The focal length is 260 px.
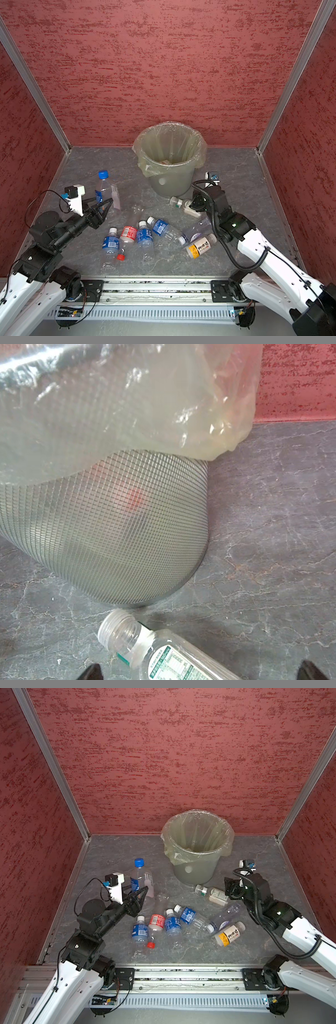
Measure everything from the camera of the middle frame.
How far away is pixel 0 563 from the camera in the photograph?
42.1 centimetres

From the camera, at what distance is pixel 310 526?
350 mm

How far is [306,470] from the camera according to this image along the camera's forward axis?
16.18 inches

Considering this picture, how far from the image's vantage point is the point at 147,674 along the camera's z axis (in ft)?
0.770

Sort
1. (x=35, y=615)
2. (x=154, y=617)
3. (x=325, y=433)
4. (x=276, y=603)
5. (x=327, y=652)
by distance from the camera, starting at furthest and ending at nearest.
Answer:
(x=325, y=433) > (x=35, y=615) > (x=154, y=617) > (x=276, y=603) > (x=327, y=652)

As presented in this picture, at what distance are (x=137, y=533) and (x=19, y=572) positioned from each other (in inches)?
10.65

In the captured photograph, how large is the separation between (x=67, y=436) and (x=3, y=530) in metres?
0.117

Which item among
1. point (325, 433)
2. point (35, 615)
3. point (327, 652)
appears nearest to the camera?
point (327, 652)

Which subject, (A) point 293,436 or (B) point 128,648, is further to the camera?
(A) point 293,436

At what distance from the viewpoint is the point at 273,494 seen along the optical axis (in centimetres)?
39.6

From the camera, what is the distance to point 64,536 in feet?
0.661

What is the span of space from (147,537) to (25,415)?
14.1 cm

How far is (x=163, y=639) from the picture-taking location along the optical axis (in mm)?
253

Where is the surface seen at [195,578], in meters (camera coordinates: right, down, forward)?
(0.038, 0.083, 0.341)

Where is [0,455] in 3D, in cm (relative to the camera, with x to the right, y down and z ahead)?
(-7.2, -2.3, 12.5)

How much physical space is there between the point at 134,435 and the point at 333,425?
47.1cm

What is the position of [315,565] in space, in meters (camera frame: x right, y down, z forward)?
(0.194, 0.066, 0.316)

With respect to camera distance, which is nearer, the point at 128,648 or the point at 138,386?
the point at 138,386

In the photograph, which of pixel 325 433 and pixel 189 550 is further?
pixel 325 433

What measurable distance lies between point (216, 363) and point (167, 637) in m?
0.222

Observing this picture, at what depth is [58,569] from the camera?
25.4 centimetres

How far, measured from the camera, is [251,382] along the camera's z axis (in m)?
0.182

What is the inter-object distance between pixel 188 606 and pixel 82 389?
10.56 inches
